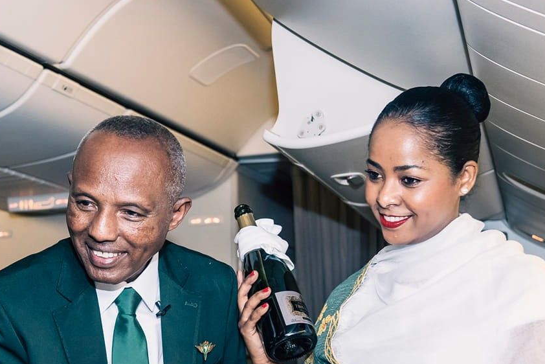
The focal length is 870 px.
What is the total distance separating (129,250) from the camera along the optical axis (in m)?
1.99

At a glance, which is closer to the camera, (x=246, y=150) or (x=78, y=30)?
(x=78, y=30)

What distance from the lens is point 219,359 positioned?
216 cm

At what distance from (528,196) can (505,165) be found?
0.54 meters

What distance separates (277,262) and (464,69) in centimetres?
145

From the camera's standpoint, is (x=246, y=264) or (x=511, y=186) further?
(x=511, y=186)

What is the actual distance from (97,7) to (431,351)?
257 cm

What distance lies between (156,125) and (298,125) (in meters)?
1.82

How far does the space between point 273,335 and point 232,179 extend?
4.03 m

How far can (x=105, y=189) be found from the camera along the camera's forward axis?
1951 mm

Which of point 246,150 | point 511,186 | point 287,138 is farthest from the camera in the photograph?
point 246,150

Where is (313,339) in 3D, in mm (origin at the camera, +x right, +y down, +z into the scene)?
(104, 407, 2283)

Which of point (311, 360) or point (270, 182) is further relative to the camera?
point (270, 182)

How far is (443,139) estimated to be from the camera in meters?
2.08

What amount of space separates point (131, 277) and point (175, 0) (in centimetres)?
247

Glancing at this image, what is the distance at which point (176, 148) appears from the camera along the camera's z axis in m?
2.15

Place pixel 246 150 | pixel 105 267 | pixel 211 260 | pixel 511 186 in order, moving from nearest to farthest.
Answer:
pixel 105 267, pixel 211 260, pixel 511 186, pixel 246 150

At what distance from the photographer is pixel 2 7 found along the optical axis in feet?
11.4

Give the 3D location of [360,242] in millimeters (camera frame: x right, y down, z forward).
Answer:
(641, 460, 6733)

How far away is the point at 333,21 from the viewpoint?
11.0ft

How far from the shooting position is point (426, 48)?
323cm

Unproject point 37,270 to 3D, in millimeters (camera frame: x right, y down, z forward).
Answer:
(-558, 209, 2019)

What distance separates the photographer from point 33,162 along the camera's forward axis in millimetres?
4831
